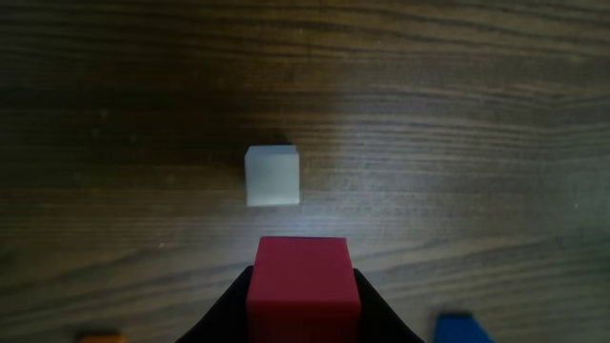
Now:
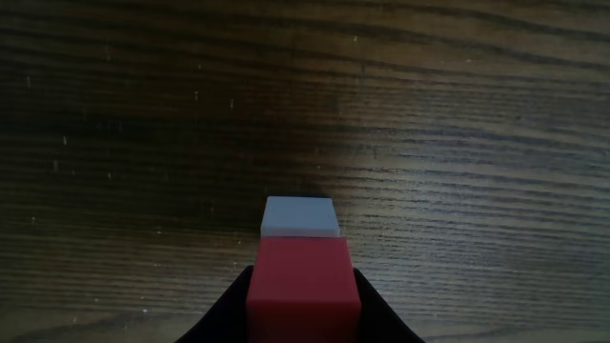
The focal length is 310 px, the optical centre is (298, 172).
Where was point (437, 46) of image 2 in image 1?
[357, 33]
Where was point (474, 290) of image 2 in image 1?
[407, 211]
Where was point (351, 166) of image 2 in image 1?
[307, 120]
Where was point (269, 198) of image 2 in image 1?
[250, 149]
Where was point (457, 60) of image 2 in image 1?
[371, 42]
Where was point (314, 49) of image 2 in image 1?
[274, 39]
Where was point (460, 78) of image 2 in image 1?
[375, 54]
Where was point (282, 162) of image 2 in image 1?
[258, 120]
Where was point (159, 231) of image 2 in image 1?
[170, 178]
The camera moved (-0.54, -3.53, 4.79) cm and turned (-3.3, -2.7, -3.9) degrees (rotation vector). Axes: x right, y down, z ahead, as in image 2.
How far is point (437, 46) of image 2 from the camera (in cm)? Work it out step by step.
Same point in image 1: (357, 33)
Lens distortion: small
With the camera's turn undone = (357, 33) rotated by (3.3, 2.7, 3.9) degrees = (385, 14)
Parallax in x = 385 - 437 = -52 px
Pixels from centre = 385 - 298 = 87 px
Depth = (focal length * move right - pixels from centre * move ahead) / parallax = (310 * (-0.54) - 87 * 4.79) / (-52) = (-167.4 - 416.73) / (-52) = -584.13 / (-52) = 11.2 cm
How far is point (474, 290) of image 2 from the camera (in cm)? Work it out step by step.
Same point in image 1: (407, 211)
Lens distortion: small
With the camera's turn undone = (407, 211) rotated by (3.3, 2.7, 3.9) degrees = (421, 201)
Parallax in y = 201 - 290 = -89 px
Pixels from centre = 201 - 172 = 29 px
Depth = (focal length * move down - pixels from centre * move ahead) / parallax = (310 * (-3.53) - 29 * 4.79) / (-89) = (-1094.3 - 138.91) / (-89) = -1233.21 / (-89) = 13.9 cm
